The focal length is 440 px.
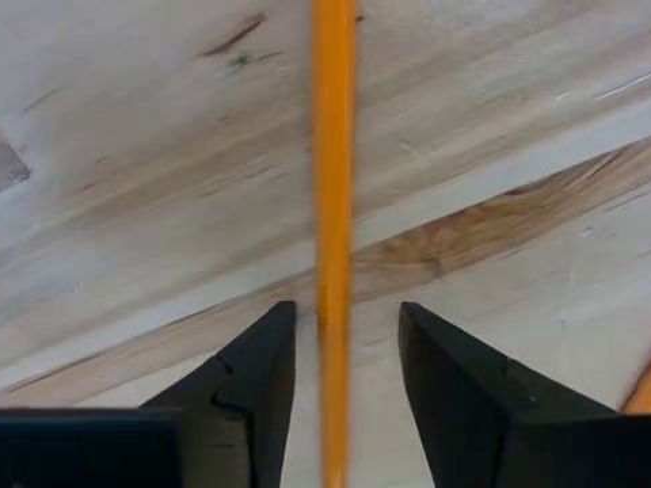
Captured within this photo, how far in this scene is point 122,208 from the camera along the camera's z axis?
0.092 metres

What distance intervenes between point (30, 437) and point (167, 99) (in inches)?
2.62

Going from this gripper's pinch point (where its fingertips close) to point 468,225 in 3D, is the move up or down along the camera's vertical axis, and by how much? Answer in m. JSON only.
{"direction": "up", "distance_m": 0.024}

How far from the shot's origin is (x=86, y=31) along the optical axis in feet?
0.255

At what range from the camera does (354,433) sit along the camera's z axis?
132 mm

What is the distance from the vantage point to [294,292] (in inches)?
4.17

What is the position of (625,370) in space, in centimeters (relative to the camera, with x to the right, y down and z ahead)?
(8.7, 3.7, 12.8)

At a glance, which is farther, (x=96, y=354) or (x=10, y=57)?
(x=96, y=354)

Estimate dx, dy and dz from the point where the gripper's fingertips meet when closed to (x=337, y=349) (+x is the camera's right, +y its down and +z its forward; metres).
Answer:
(-0.004, 0.007, 0.004)

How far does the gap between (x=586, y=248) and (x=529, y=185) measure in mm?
25

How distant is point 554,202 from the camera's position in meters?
0.101

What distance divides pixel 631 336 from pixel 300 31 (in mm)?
118

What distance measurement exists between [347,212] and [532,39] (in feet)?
0.160

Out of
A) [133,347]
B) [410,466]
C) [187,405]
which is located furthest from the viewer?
[410,466]

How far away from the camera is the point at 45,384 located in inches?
4.43

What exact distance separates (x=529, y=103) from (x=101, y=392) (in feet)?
0.411

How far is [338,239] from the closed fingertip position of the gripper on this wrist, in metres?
0.024

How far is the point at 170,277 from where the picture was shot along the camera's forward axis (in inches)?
3.97

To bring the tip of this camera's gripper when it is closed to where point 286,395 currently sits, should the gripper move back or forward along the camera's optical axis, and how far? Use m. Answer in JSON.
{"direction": "back", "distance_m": 0.020}

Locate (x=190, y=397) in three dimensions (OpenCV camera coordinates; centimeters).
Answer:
(-1.9, 2.2, 6.2)

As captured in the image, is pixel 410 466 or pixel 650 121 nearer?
pixel 650 121

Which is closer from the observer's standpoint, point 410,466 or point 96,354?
point 96,354

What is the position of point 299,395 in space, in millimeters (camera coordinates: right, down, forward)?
(-7, 42, 122)

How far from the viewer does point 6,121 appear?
8.2 cm

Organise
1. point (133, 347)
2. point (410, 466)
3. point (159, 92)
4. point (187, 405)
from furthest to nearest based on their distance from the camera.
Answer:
1. point (410, 466)
2. point (133, 347)
3. point (159, 92)
4. point (187, 405)

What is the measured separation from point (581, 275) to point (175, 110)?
10.3 centimetres

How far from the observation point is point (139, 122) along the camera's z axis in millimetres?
85
